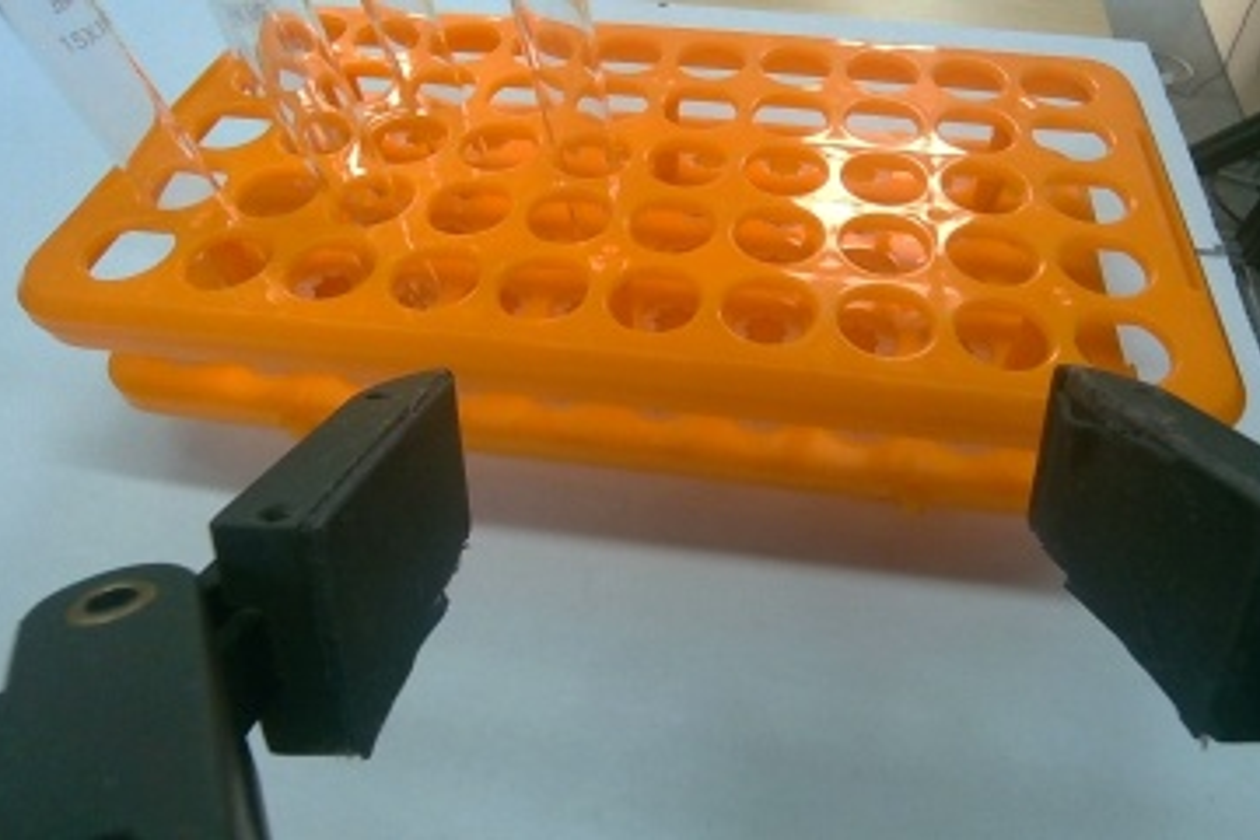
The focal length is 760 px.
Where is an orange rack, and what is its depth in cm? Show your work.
Position in the image: (785, 309)
Opposite edges: (78, 207), (1208, 298)
Size in pixels = √((1208 − 78)² + (298 − 207)²) = 1134 px
Physical size ≈ 24.1 cm
Distance from the camera = focal length × physical size ÷ size in pixels = 760 × 24.1 ÷ 1134 = 16.2 cm
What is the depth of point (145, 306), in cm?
15.1
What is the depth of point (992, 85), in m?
0.204
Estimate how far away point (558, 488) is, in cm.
18.2
